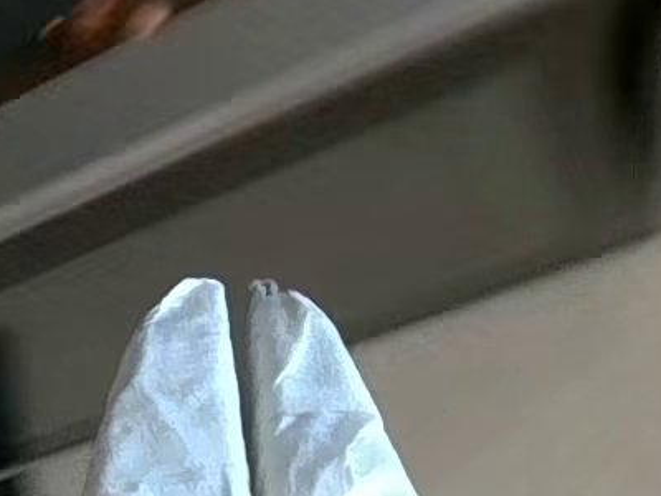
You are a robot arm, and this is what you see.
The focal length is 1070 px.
viewer distance to the microwave @ (x=93, y=96): 0.245 metres
viewer distance to the point at (x=618, y=78): 0.287 metres
viewer distance to the point at (x=549, y=275): 0.496 metres
viewer distance to the point at (x=585, y=212): 0.403 metres
